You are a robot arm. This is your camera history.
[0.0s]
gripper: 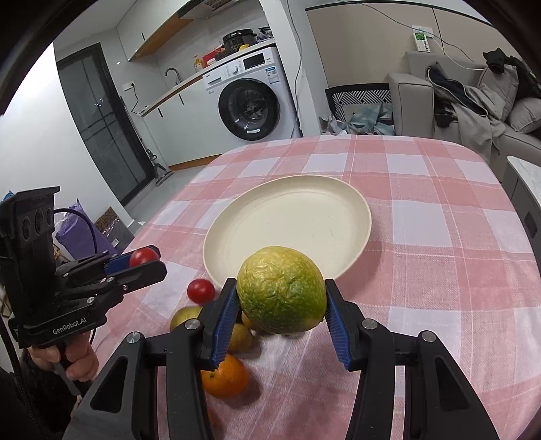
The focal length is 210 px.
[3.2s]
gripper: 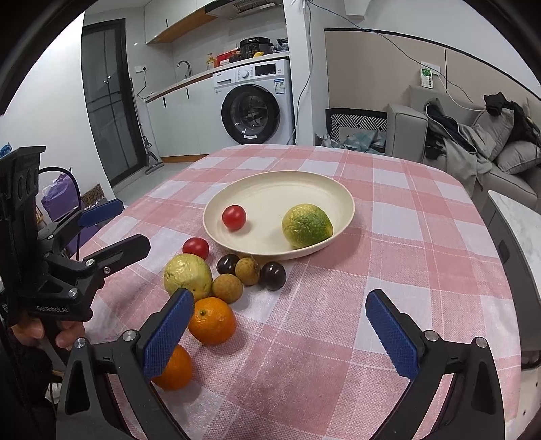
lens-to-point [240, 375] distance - 5.1 in
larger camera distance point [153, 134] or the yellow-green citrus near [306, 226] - point [153, 134]
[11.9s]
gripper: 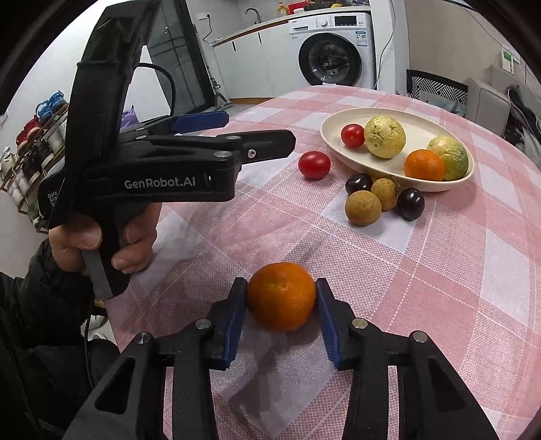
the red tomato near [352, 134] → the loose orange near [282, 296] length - 7.8 in
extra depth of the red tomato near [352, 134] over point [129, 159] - 5.5 in
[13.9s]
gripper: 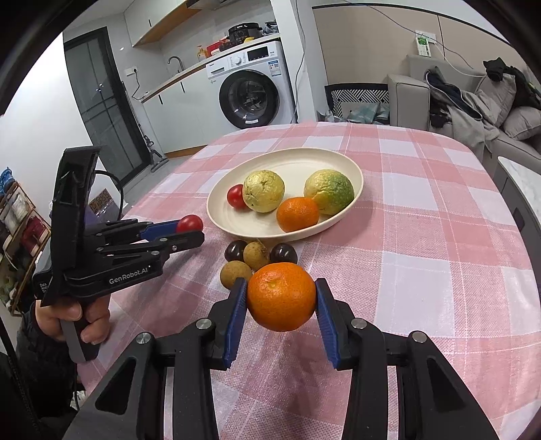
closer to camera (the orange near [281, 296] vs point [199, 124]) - the orange near [281, 296]
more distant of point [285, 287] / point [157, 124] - point [157, 124]
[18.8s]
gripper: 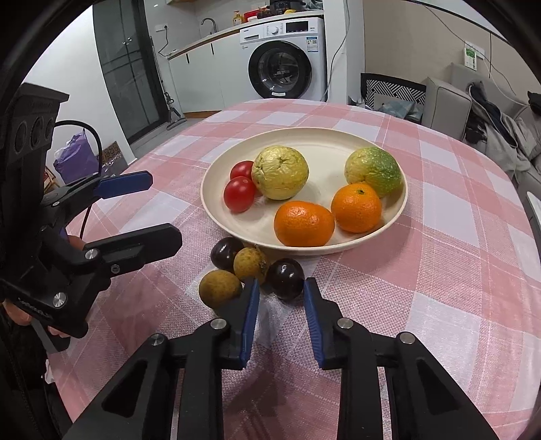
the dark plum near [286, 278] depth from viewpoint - 4.9 in
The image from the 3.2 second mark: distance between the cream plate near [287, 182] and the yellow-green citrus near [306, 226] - 6.4 in
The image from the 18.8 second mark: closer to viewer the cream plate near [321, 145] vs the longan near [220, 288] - the longan
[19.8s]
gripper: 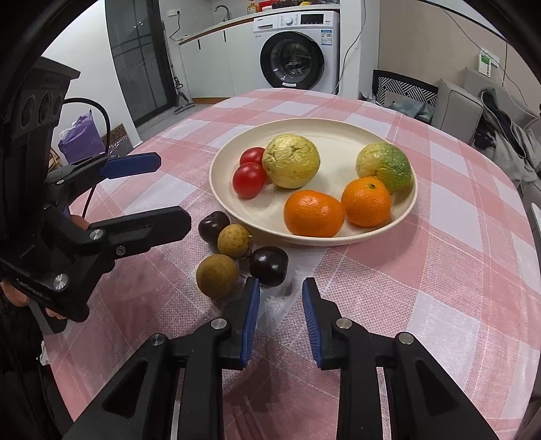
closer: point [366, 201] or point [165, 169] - point [366, 201]
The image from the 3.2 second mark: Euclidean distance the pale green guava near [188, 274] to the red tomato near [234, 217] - 4.3 in
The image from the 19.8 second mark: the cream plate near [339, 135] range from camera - 9.3 in
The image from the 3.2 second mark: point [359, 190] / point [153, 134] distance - 102.3 in
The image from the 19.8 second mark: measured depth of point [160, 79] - 59.4 in
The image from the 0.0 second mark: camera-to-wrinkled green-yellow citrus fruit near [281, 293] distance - 3.6 in
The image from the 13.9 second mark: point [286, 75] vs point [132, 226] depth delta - 34.3 in
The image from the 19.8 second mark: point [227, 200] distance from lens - 6.8 in
